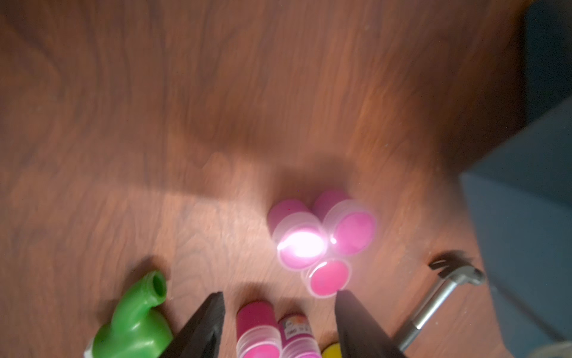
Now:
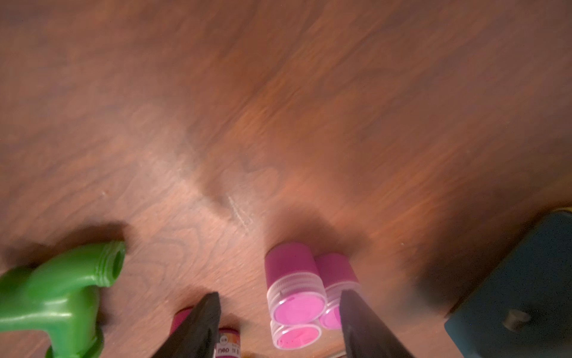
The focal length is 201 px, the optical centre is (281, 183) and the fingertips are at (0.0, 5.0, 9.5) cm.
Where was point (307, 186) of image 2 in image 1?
[252, 150]
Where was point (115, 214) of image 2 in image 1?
[141, 251]
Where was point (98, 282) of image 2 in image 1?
[150, 303]
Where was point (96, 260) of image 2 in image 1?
[141, 288]
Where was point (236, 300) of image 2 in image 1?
[276, 282]
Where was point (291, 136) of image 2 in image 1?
[210, 120]
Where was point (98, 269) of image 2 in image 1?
[146, 294]
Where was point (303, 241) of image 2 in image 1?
[288, 196]
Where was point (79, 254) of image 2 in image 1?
[130, 291]
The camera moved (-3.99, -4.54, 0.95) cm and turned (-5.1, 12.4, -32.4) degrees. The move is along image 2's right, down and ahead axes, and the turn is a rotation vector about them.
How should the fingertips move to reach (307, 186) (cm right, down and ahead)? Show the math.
In image 1: (252, 150)
Lens distortion: small
Corrected for the turn = (252, 150) rotated by (5.1, -12.4, 32.4) degrees = (236, 107)
Disparity in y = 107 − 186 = -79 px
Pixels from centre = 107 − 183 = -76 px
Depth = (focal length × move down − pixels from centre × move ahead) ÷ disparity = (201 × (-4.54) − (-76) × 0.95) ÷ (-79) = (-912.54 − (-72.2)) ÷ (-79) = -840.34 ÷ (-79) = 10.6 cm
Right of the camera = (x − centre x) × depth ÷ focal length = (307 − 281) × 10.6 ÷ 201 = 1.4 cm
Down from the camera = (y − centre y) × depth ÷ focal length = (186 − 183) × 10.6 ÷ 201 = 0.2 cm
From the fingertips = (right, down, depth) − fingertips = (1.4, 0.2, 10.6) − (0.0, 5.0, 9.5) = (1.4, -4.8, 1.1) cm
Would the fingertips close on that exact spot? no
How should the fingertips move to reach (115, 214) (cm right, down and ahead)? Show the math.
In image 1: (141, 251)
Lens distortion: small
Corrected for the turn = (141, 251) rotated by (5.1, -12.4, 32.4) degrees = (53, 129)
Disparity in y = 129 − 214 = -85 px
Pixels from centre = 129 − 183 = -54 px
Depth = (focal length × move down − pixels from centre × move ahead) ÷ disparity = (201 × (-4.54) − (-54) × 0.95) ÷ (-85) = (-912.54 − (-51.3)) ÷ (-85) = -861.24 ÷ (-85) = 10.1 cm
Right of the camera ≈ -8.4 cm
Down from the camera ≈ 1.4 cm
From the fingertips = (right, down, depth) − fingertips = (-8.4, 1.4, 10.1) − (0.0, 5.0, 9.5) = (-8.4, -3.6, 0.6) cm
Would the fingertips close on that exact spot? no
